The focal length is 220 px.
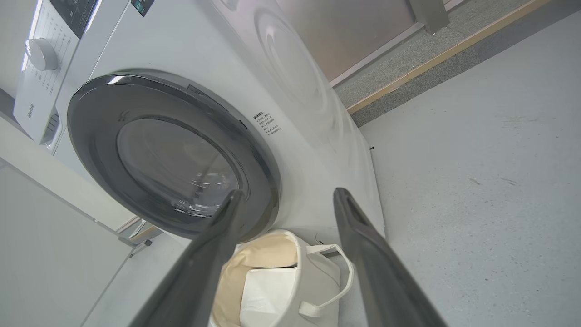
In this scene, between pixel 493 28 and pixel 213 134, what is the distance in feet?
3.486

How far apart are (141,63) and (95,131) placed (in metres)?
0.233

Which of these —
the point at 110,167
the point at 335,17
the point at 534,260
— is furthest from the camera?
the point at 335,17

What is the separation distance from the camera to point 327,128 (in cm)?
55.3

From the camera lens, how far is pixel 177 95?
36.6cm

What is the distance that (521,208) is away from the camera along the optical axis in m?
0.454

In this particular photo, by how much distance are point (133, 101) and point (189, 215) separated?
1.161 ft

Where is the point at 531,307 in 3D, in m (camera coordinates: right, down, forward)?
(0.409, 0.245, 0.344)

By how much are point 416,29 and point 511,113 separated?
0.680m

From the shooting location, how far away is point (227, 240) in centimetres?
8.5

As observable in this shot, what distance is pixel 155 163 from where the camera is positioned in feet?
1.911

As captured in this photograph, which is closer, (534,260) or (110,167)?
(534,260)

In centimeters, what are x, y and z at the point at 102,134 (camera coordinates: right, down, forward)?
(-42.5, -6.3, 49.6)

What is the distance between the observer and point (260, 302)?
610mm

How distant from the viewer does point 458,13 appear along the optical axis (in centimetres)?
97.9

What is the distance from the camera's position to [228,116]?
1.249 ft

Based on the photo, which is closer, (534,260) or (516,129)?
(534,260)

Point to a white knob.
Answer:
(41, 54)
